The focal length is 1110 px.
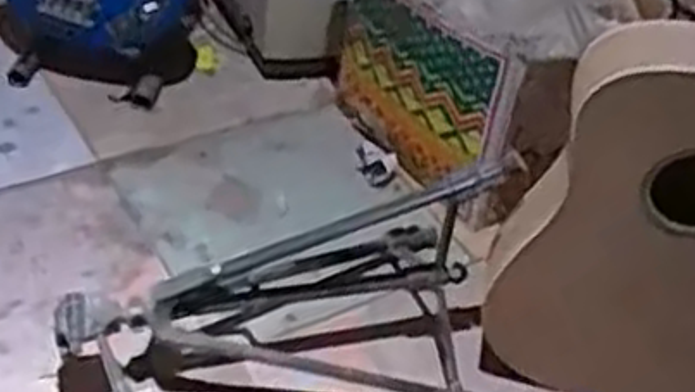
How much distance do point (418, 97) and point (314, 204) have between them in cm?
22.3

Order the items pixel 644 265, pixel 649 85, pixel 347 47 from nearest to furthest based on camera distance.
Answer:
pixel 649 85, pixel 644 265, pixel 347 47

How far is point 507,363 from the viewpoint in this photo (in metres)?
1.370

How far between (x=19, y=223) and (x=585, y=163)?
2.672ft

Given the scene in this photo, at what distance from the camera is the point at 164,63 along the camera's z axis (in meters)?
1.714

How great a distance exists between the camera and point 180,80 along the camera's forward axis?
68.98 inches

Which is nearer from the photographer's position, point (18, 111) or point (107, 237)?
point (107, 237)

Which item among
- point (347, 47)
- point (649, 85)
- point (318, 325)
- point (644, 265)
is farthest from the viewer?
point (347, 47)

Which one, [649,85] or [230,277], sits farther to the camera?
[230,277]

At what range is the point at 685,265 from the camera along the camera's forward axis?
4.040 ft

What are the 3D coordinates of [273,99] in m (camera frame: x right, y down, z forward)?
(-0.116, -0.151, 1.747)

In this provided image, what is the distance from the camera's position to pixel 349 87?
168.2cm

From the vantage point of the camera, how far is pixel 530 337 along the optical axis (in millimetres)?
1338

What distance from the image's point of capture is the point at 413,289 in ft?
4.634

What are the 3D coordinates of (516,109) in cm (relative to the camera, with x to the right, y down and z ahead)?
(22.1, -11.3, 145.2)

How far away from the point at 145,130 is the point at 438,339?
1.974ft

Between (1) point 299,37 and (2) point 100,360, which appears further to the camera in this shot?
(1) point 299,37

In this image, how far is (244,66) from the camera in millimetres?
1783

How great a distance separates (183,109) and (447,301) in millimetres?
559

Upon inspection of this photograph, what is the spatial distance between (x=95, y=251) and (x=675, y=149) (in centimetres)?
75.3

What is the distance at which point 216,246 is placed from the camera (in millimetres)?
1573

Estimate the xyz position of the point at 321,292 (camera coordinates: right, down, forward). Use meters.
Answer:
(-0.033, 0.125, 1.435)

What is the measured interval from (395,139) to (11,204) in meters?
0.552
